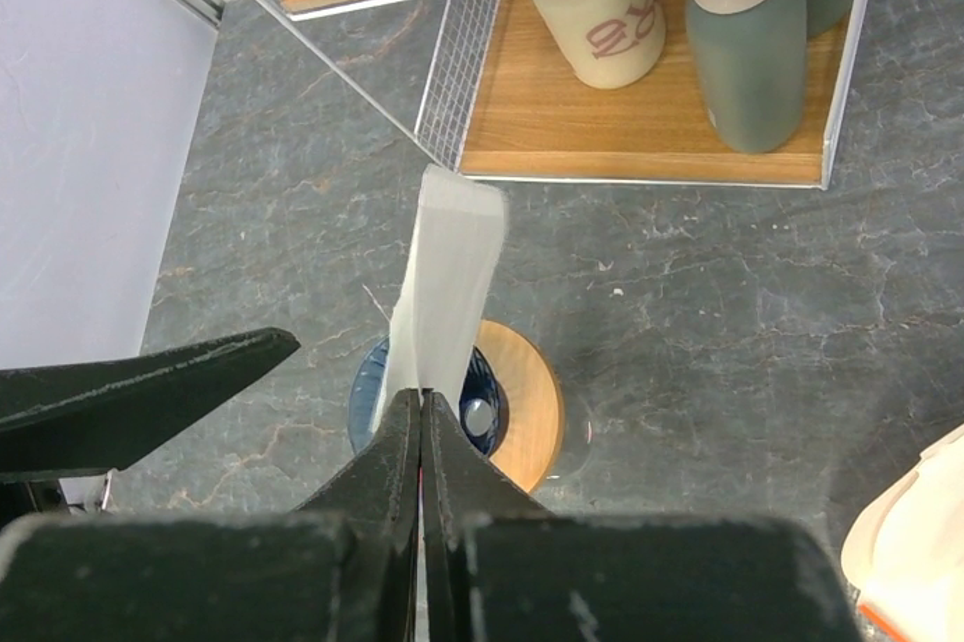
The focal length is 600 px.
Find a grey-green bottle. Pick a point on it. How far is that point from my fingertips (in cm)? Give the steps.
Where the fingertips would meet: pixel (420, 406), depth ~ 14.9 cm
Grey-green bottle: pixel (749, 36), depth ~ 32.4 cm
Ahead = object depth - fingertip depth = 32.4 - 14.9 = 17.5 cm
Right of the fingertips ~ 17.7 cm
Down from the fingertips ~ -18.0 cm
Straight-line distance = sqrt(ahead**2 + right**2 + down**2) = sqrt(17.5**2 + 17.7**2 + (-18.0)**2) = 30.7 cm
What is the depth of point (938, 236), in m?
0.378
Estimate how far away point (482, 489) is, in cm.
8.6
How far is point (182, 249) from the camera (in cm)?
77.8
